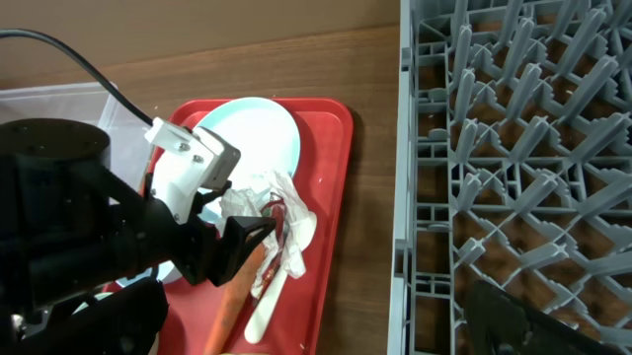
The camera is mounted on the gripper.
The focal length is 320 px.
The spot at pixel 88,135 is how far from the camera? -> 0.206 metres or so.
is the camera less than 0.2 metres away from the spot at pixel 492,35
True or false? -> False.
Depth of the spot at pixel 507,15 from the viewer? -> It's about 0.354 metres away.
